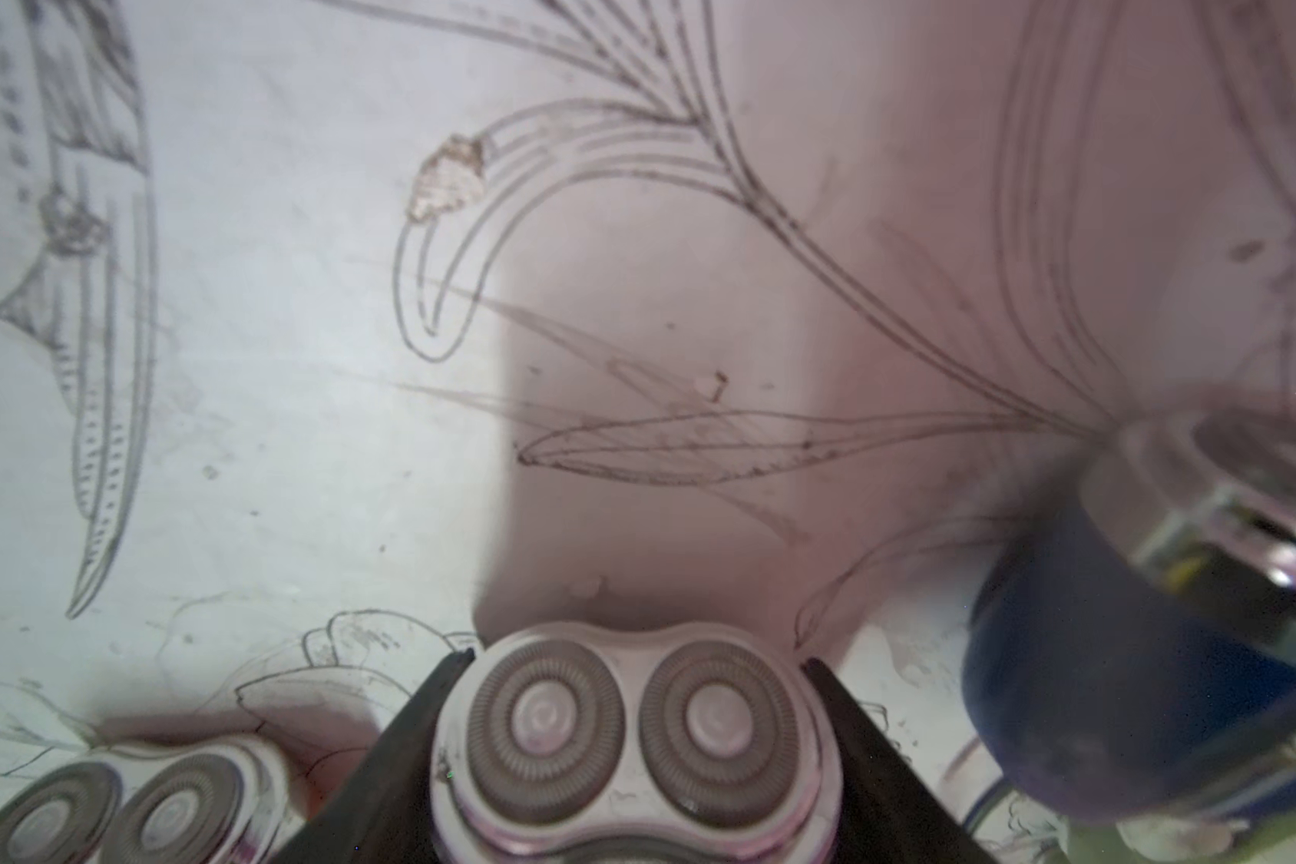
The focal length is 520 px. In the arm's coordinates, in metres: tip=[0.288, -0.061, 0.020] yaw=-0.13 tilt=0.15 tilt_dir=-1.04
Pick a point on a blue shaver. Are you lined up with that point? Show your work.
Blue shaver: pixel (630, 732)
Going straight down, the gripper lands at: (632, 637)
Offset right in the picture ≈ -0.003 m
Offset up in the picture ≈ 0.027 m (as if seen from straight overhead; perspective puts the point's pixel below the landing spot)
Picture right, in the arm's axes = (cos(yaw), sin(yaw)) = (cos(-0.13), sin(-0.13)) = (0.992, -0.130)
Picture up, in the arm's axes = (-sin(yaw), cos(yaw)) = (0.130, 0.992)
Move = offset right · picture right + offset up · picture up = -0.003 · (0.992, -0.130) + 0.027 · (0.130, 0.992) = (0.001, 0.027) m
Goal = tip + move = (0.288, -0.061) + (0.001, 0.027) = (0.289, -0.034) m
Distance to move = √(0.001² + 0.027²) = 0.027 m
Lined up (within 0.02 m)? 0.027 ≥ 0.02, so no
